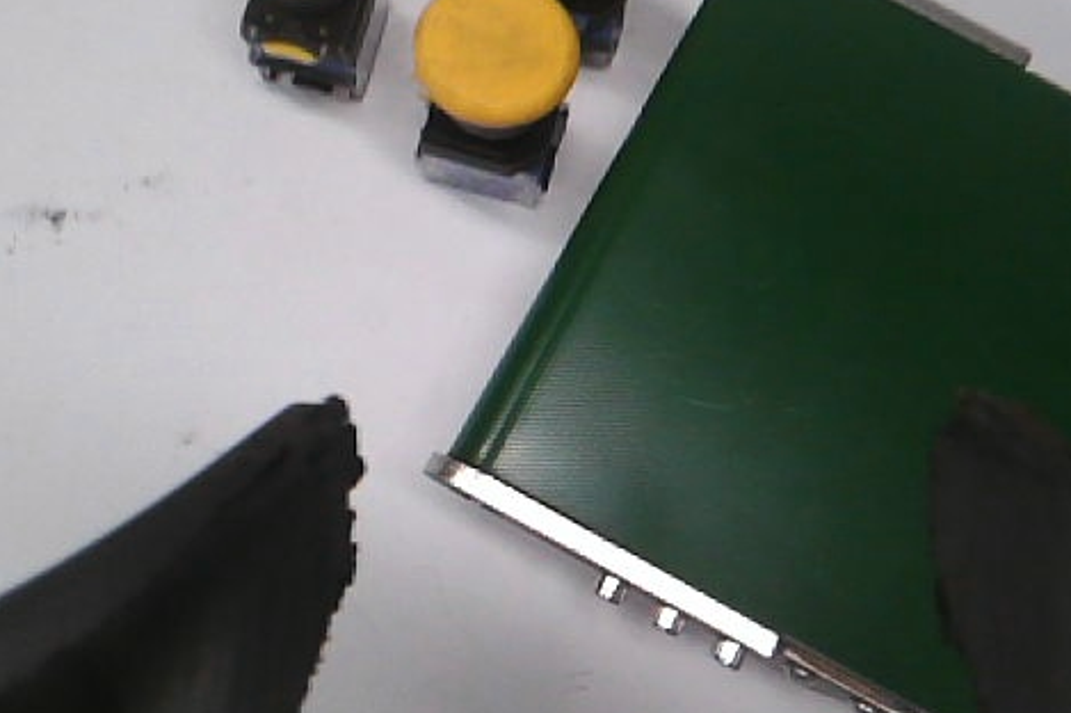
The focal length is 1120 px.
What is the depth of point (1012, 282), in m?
0.267
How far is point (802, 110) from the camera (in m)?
0.271
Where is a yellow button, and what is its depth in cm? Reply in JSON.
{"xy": [494, 39], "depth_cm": 25.7}
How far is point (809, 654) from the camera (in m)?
0.234
